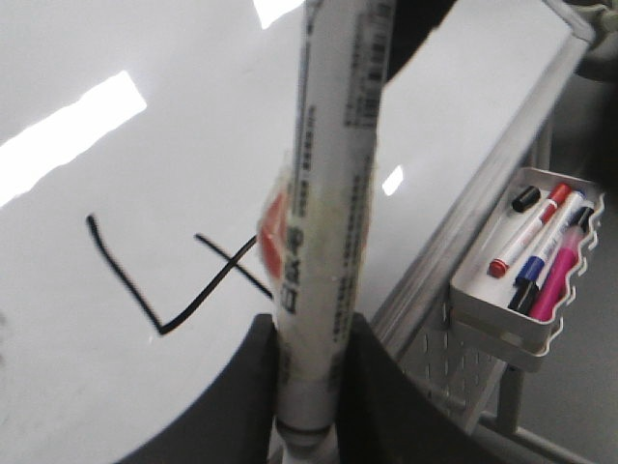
[request] How far away from the viewer does the tray @ [483, 309] sit?
A: 25 cm B: 40 cm
[reply] B
[request] From where the camera stands, is the marker @ [328, 193] or the point at [74, 165] closer?
A: the marker @ [328, 193] B: the point at [74, 165]
[reply] A
[request] What's the distance from my viewpoint to the point at [578, 377]?
A: 198 cm B: 57 cm C: 107 cm D: 369 cm
[reply] C
[request] Farther one, the point at [59, 91] or the point at [473, 64]?
A: the point at [59, 91] B: the point at [473, 64]
[reply] B
[request] Estimate the distance between the camera and the point at [414, 376].
A: 78 cm B: 21 cm C: 11 cm D: 41 cm
[reply] D
[request] Find the depth of the point at [99, 139].
A: 30 cm B: 20 cm
[reply] B
